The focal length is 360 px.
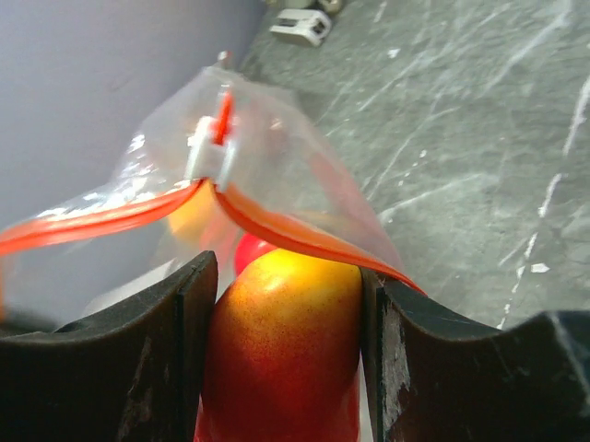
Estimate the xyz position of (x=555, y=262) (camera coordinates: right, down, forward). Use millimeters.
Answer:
(153, 27, 216)

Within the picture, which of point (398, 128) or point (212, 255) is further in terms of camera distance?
point (398, 128)

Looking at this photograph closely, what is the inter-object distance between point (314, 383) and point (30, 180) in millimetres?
548

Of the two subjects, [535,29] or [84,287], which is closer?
[535,29]

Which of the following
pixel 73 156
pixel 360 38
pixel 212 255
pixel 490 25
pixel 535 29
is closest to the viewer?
pixel 212 255

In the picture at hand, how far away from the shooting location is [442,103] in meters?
0.311

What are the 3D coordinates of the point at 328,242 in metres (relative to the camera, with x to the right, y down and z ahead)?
(0.008, 0.008, 0.113)

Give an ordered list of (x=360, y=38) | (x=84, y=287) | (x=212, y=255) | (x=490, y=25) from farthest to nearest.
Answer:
(x=84, y=287), (x=360, y=38), (x=490, y=25), (x=212, y=255)

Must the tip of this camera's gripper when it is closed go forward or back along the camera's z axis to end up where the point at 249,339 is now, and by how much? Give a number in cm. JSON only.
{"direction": "back", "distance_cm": 4.3}

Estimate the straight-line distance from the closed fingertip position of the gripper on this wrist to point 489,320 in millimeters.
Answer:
154

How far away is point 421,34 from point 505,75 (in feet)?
0.367

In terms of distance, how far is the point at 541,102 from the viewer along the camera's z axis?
0.255 metres

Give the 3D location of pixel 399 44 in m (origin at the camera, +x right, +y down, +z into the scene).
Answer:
(0.101, -0.180, 0.372)

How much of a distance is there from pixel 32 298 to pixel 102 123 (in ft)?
0.909

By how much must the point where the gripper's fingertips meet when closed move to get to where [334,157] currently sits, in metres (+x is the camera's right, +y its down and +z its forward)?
(0.036, -0.078, 0.218)

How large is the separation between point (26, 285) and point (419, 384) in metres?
0.619

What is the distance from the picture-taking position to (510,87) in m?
0.275

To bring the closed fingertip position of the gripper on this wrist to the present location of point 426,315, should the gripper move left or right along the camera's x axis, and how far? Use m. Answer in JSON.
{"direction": "right", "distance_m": 0.031}

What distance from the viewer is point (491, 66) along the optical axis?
11.48 inches

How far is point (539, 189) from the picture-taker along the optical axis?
0.236 metres

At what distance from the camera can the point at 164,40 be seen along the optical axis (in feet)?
1.838

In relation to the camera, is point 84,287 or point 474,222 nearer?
point 474,222

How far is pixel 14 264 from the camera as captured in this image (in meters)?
0.499

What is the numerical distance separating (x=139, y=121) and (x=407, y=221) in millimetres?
461

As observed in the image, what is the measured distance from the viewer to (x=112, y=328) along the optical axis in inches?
2.87

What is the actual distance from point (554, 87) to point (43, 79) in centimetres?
57.6

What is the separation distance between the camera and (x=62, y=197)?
0.519 m
